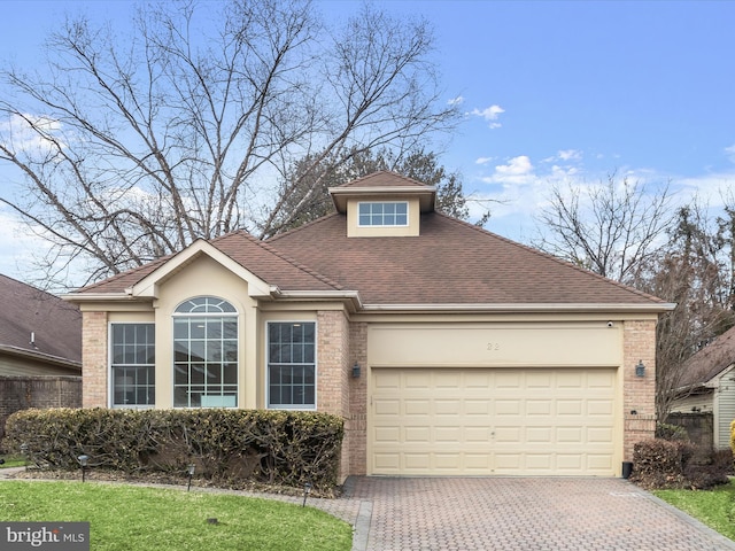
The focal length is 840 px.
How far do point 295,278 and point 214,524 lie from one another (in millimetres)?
6183

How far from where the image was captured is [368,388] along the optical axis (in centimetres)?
1659

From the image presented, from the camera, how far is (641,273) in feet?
81.8

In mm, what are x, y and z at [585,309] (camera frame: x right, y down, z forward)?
(4298, 669, 16547)

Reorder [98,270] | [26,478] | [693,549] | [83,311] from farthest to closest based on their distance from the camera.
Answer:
[98,270]
[83,311]
[26,478]
[693,549]

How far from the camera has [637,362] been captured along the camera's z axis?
647 inches

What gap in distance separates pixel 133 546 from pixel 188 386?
6221 millimetres

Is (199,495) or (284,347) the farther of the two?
(284,347)

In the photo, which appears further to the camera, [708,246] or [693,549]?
[708,246]

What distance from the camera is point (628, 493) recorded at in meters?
14.4

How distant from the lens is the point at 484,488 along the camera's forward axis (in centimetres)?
1484

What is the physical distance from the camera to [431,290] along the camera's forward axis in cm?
1703

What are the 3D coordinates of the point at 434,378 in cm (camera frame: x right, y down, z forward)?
(134, 205, 1673)

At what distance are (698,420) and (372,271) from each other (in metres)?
10.9

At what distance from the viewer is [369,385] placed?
16.6m

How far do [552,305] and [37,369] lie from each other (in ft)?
50.6

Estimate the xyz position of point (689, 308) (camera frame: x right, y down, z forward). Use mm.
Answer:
(8849, 899, 23016)

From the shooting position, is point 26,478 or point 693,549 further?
point 26,478

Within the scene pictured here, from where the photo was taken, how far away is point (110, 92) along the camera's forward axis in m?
26.4

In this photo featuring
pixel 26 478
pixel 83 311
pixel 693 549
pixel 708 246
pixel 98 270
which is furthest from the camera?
pixel 708 246

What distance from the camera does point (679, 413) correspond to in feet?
74.1

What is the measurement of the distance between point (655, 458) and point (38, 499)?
1059cm

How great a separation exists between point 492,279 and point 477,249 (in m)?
1.35
